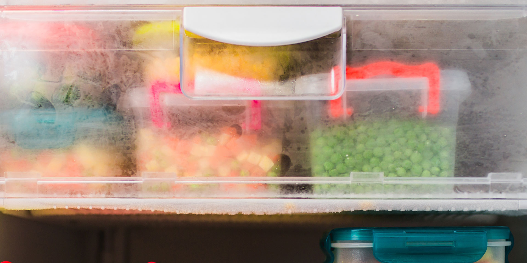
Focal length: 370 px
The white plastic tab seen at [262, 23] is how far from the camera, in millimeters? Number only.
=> 301
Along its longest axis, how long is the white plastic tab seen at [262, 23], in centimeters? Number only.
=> 12.8
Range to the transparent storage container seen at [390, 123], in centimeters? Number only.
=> 31.8
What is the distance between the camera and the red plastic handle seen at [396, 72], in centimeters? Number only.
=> 31.6
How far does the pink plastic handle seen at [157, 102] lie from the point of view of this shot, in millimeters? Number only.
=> 318
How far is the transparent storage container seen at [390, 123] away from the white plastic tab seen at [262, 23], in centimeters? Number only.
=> 13.7
